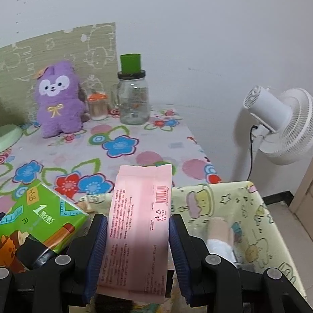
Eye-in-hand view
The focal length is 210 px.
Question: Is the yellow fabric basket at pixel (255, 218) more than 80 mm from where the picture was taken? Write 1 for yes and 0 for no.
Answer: 1

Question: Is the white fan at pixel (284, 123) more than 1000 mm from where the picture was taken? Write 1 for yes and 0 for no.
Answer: 0

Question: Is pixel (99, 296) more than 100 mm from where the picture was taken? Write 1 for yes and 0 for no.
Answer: 1

